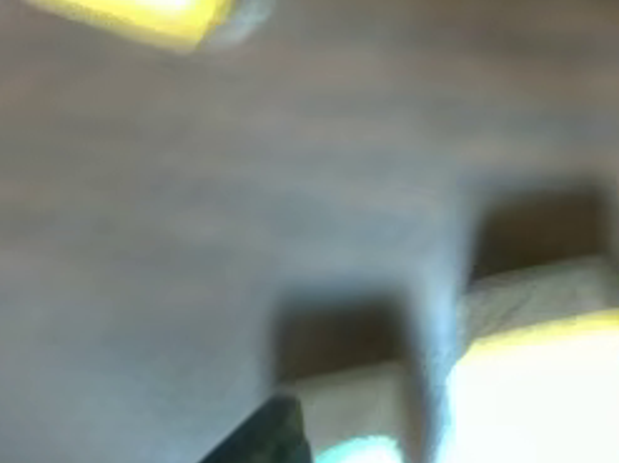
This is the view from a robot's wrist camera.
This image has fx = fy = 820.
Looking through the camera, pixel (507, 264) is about 0.164 m away.
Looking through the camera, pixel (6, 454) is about 0.197 m away.
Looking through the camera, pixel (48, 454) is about 0.195 m away.
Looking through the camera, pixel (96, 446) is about 0.193 m away.
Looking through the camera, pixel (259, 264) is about 0.174 m away.
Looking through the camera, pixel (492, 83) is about 0.155 m away.
